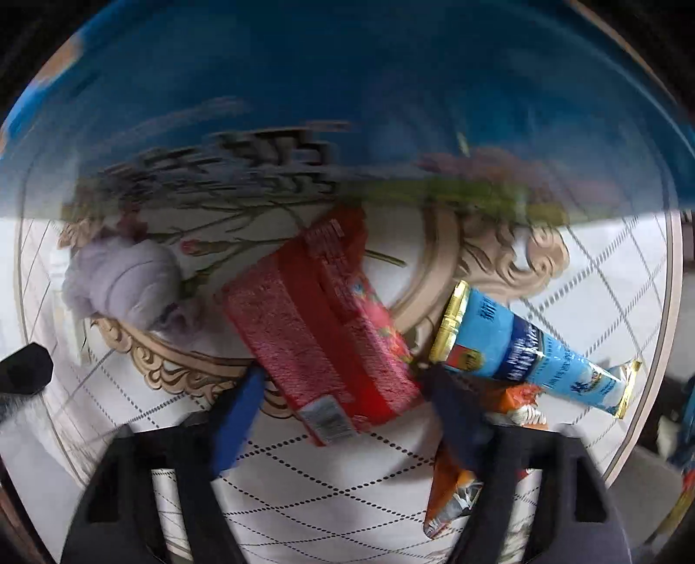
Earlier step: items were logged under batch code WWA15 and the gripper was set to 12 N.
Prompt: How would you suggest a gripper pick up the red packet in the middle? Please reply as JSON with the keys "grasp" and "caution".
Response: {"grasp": "close the jaws gently across opposite sides of the packet", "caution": "avoid squeezing hard, since the wrapper could tear or the contents could be crushed"}

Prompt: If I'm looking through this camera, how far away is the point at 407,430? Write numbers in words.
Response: thirteen centimetres

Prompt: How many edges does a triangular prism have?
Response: Nine edges

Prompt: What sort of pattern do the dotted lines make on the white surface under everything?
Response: The dotted lines cross each other to form a diamond lattice.

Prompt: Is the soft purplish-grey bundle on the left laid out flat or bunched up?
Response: Bunched up

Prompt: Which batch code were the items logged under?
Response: WWA15

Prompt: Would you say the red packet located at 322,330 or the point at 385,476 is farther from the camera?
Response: the point at 385,476

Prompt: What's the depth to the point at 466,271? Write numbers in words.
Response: twelve centimetres

